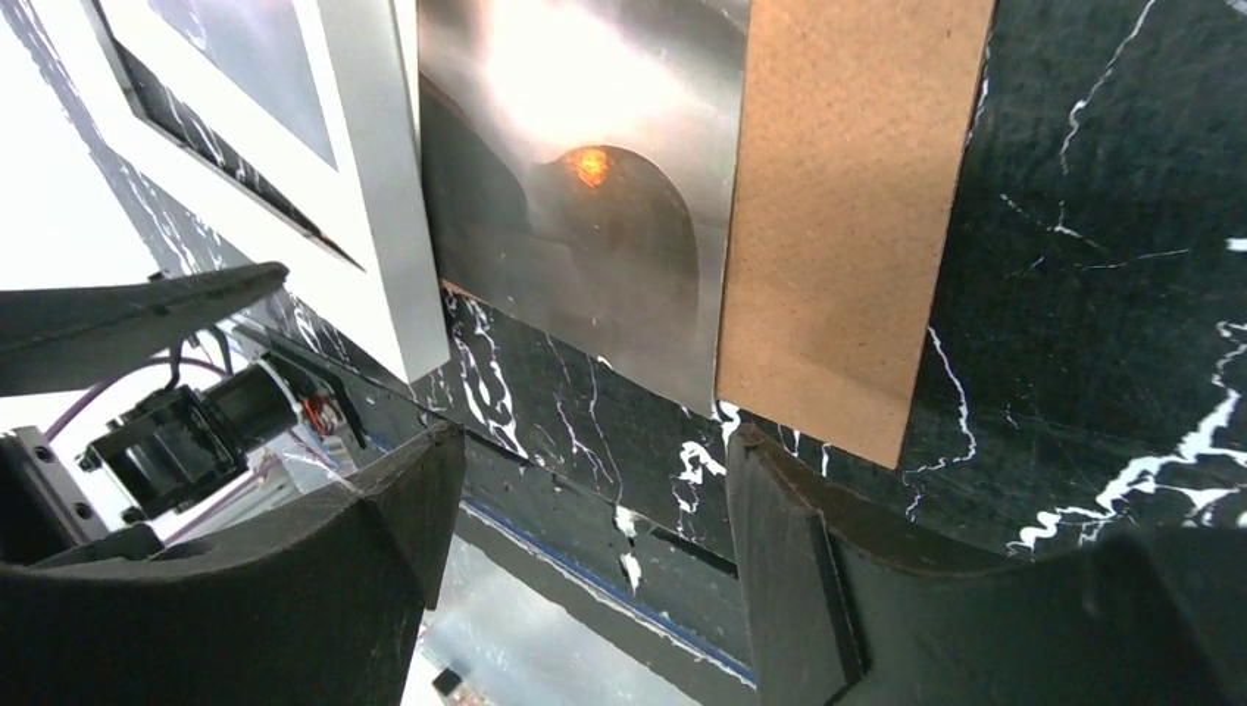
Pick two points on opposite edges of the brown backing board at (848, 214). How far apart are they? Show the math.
Actual span: about 4.9 cm
Endpoints: (736, 191), (945, 234)
Span in pixels = sqrt((945 - 736)^2 + (234 - 191)^2) = 213 px
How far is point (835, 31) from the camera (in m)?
0.123
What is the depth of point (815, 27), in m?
0.125
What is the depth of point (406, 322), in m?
0.273
